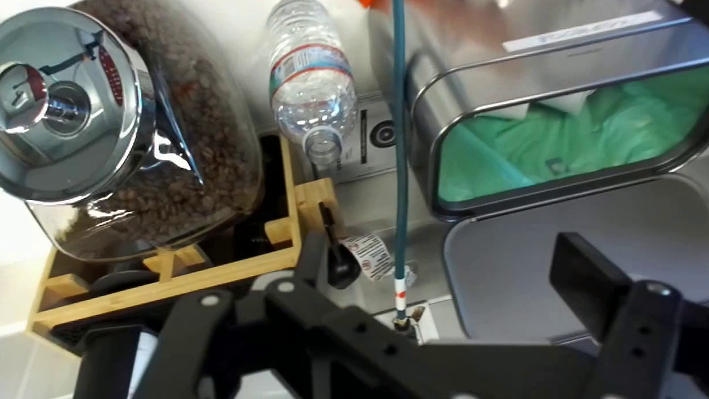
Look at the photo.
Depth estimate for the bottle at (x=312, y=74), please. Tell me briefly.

It's roughly 332 mm from the lens.

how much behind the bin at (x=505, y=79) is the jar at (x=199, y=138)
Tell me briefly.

Around 72 mm, I think.

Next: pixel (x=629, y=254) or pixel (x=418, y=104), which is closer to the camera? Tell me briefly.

Pixel (x=418, y=104) sits closer.

